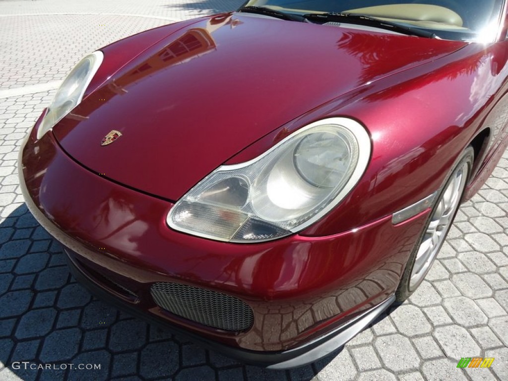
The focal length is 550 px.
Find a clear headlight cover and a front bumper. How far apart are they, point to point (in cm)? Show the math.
Clear headlight cover: at (278, 186), depth ≈ 150.0 cm
Front bumper: at (254, 275), depth ≈ 139.7 cm
Gap across the image ≈ 23.5 cm
Depth gap = 150.0 - 139.7 = 10.3 cm
Total distance = √(gap across the image² + depth gap²) = √(23.5² + 10.3²) = 25.7 cm
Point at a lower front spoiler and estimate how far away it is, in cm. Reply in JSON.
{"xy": [246, 354], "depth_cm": 154.0}
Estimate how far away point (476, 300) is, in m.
2.044
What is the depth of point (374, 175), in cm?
146.1
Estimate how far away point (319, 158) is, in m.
1.510
